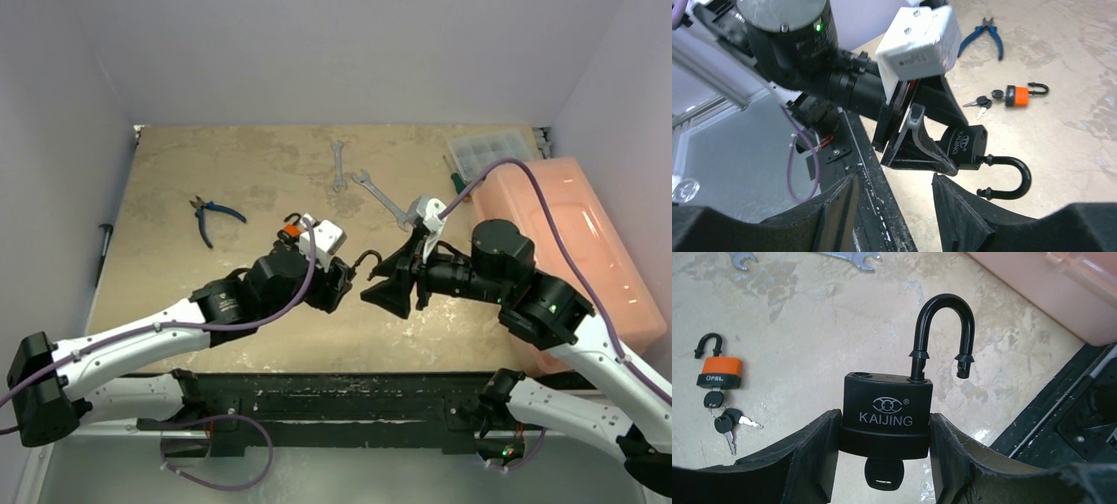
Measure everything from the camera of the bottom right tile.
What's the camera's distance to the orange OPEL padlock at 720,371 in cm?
29.8 cm
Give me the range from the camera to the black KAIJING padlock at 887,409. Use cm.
13.0 cm
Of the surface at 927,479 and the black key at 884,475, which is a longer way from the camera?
The surface at 927,479
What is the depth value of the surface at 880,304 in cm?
38.1 cm
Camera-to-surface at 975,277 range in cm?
42.1 cm
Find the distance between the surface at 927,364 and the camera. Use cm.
36.4 cm
